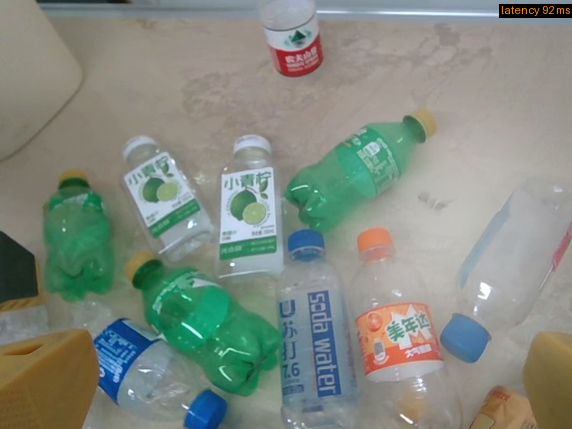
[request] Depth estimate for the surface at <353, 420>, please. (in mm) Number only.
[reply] 286
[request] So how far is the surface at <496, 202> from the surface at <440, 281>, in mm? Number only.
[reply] 97
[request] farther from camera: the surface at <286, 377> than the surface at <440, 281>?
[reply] no
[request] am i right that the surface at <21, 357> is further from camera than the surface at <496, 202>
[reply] no
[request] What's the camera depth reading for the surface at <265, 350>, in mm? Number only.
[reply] 332
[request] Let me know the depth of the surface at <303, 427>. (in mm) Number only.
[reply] 285
